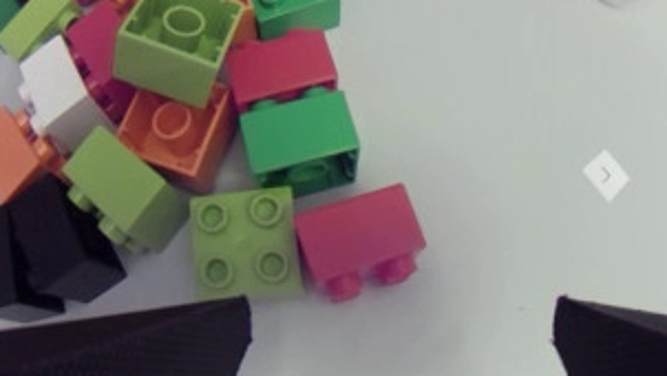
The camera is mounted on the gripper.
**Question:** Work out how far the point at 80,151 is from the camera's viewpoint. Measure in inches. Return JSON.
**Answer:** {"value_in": 5.5}

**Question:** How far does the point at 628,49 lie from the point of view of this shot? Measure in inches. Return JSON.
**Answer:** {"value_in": 7.5}

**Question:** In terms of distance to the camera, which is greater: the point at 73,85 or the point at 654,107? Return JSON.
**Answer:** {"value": "point at 654,107"}

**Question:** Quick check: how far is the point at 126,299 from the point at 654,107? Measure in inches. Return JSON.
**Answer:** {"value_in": 8.7}

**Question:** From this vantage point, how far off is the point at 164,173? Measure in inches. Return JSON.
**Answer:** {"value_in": 6.2}

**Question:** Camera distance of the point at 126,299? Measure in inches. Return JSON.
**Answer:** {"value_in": 6.2}

